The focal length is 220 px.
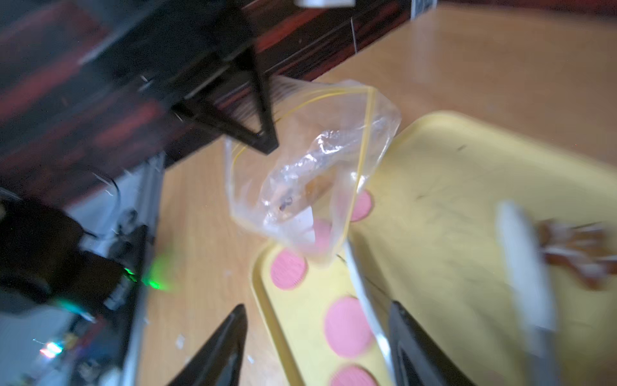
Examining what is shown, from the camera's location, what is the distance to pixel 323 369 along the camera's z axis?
0.573ft

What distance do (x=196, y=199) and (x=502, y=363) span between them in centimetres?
40.8

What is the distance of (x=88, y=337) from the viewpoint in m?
0.263

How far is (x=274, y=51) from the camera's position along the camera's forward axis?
0.473 m

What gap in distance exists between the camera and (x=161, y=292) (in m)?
0.280

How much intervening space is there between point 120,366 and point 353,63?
0.578 meters

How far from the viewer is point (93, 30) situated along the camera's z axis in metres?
0.364

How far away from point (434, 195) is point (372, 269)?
0.101 metres

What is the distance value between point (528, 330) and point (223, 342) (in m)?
0.201

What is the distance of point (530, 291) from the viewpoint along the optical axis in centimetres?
16.1

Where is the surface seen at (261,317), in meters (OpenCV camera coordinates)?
(-0.052, 0.119, 0.218)

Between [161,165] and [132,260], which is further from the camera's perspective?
[161,165]

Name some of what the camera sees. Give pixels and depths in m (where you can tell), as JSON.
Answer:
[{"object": "yellow tray", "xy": [450, 201], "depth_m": 0.221}, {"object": "clear bag", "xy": [313, 173]}]

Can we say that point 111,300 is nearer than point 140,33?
No

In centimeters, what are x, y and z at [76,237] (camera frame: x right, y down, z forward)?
(-28.3, 5.1, 25.8)

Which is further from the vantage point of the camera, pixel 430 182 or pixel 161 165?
pixel 161 165

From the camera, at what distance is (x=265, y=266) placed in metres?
0.246

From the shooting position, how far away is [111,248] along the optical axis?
351 millimetres
